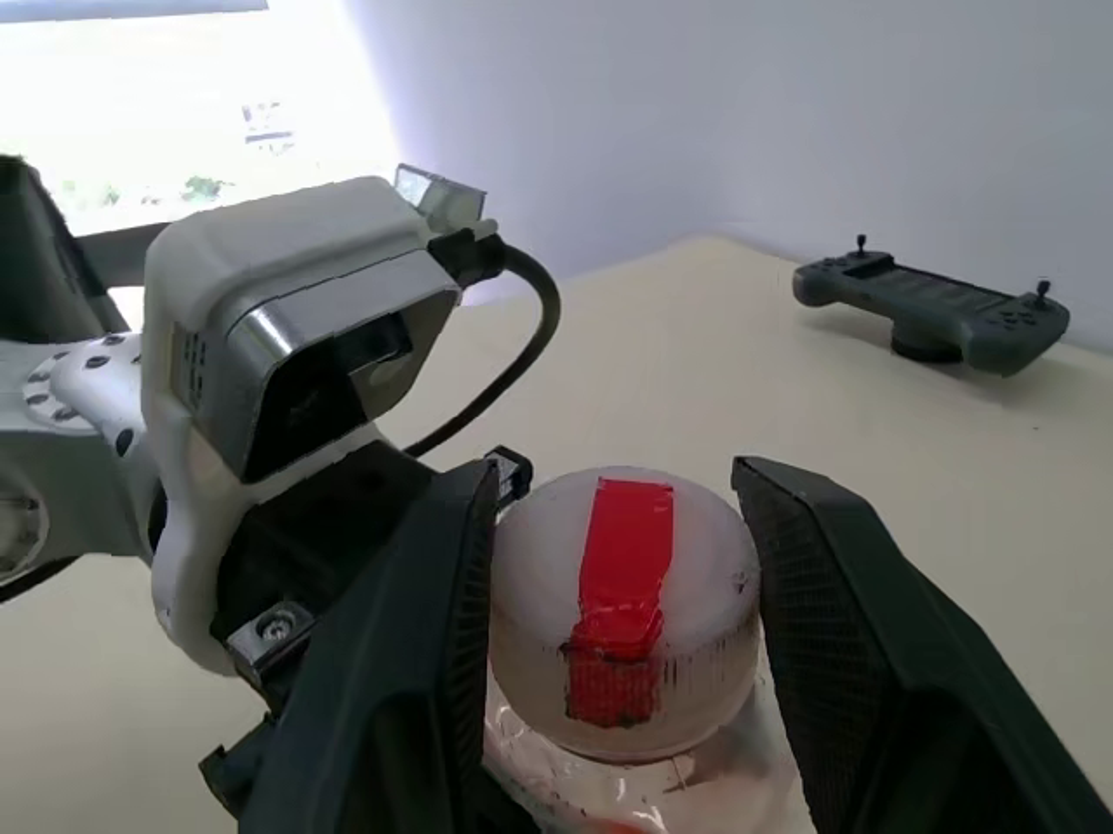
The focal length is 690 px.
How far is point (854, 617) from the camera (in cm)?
6.3
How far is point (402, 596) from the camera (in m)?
0.065
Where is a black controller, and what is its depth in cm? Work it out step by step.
Location: (948, 320)
Edges: (796, 274), (1057, 339)
Span in pixels = √((1057 − 796)² + (339 − 274)²) = 269 px
Real span ≈ 20.6 cm
Distance = focal length × real span / span in pixels = 690 × 20.6 / 269 = 52.8 cm
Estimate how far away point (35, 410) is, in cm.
17.2
